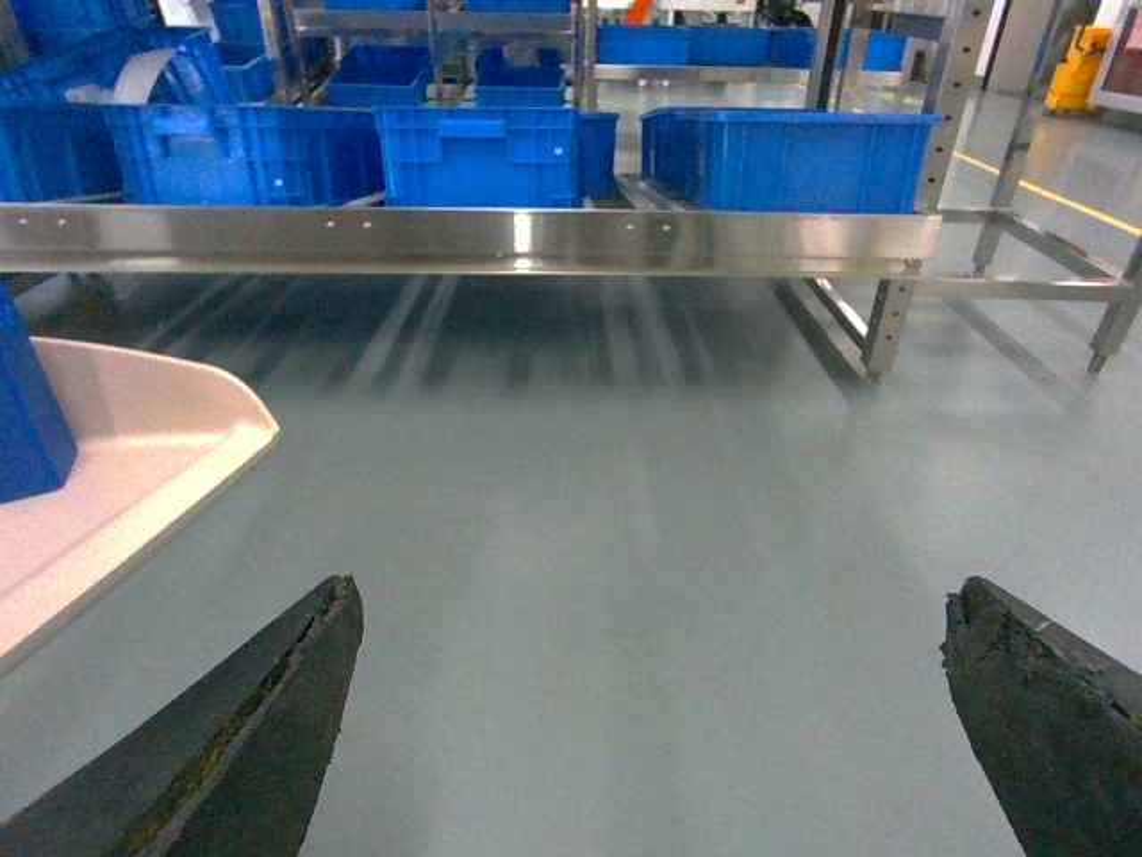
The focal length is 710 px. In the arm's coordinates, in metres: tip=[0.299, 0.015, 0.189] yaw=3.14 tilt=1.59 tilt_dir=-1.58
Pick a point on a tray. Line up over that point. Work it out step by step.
Tray: at (168, 456)
Spot straight below the gripper: below the picture
Error right in the picture ≈ -0.187 m
Error up in the picture ≈ 0.181 m
Picture right, in the arm's axes = (cos(yaw), sin(yaw)) = (cos(3.14), sin(3.14)) = (-1.000, 0.002)
Picture up, in the arm's axes = (-sin(yaw), cos(yaw)) = (-0.002, -1.000)
Move = error right × picture right + error up × picture up = -0.187 × (-1.000, 0.002) + 0.181 × (-0.002, -1.000) = (0.187, -0.181) m
Goal = tip + move = (0.299, 0.015) + (0.187, -0.181) = (0.486, -0.166) m
Distance to move = √(0.187² + (-0.181)²) = 0.260 m
Lined up before the move (within 0.02 m)? 0.260 ≥ 0.02, so no
